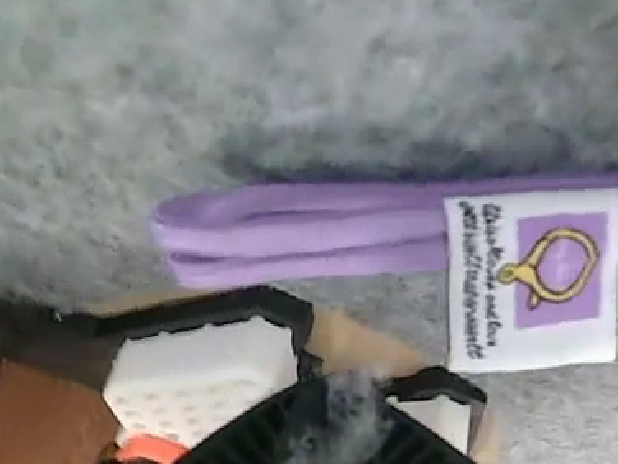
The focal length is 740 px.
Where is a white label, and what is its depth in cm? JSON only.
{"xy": [533, 257], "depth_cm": 12.6}
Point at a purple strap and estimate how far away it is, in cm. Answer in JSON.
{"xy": [252, 234], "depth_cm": 13.2}
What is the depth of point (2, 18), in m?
0.121
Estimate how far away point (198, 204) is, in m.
0.133
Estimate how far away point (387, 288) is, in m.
0.165
